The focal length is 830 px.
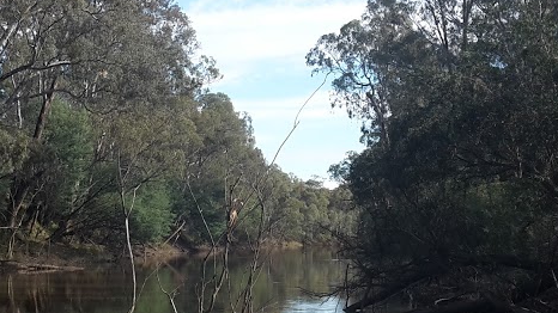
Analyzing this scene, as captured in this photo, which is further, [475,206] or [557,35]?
[475,206]

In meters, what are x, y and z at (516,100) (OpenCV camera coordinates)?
(3.29, -0.78, 11.94)

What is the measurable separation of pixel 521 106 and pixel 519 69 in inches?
47.8

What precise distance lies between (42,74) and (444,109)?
1881cm

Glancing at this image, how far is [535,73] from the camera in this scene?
1177cm

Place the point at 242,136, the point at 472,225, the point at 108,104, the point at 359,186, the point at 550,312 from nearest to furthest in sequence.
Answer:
the point at 550,312 → the point at 472,225 → the point at 359,186 → the point at 108,104 → the point at 242,136

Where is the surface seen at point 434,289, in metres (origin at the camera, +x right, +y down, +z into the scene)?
(3.50, 3.04, 19.28)

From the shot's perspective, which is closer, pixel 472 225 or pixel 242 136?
pixel 472 225

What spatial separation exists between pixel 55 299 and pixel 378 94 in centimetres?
2108

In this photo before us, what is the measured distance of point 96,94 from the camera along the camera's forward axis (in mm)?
29613

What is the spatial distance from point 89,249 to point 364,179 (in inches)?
641

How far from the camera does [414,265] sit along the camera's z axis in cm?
1615

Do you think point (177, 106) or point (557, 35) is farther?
point (177, 106)

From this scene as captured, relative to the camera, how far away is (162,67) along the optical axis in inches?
1151

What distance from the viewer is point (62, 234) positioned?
107 feet

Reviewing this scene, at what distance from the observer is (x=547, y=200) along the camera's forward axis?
1094 cm

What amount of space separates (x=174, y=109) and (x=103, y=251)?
701 centimetres

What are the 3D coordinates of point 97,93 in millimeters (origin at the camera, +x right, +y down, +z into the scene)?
(-6497, -2250, 29340)

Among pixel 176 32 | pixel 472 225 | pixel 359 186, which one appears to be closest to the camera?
pixel 472 225

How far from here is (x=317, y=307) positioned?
19827 mm

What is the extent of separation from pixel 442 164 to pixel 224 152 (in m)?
41.2

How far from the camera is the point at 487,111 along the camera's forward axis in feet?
41.2

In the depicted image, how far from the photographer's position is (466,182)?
14.6 m
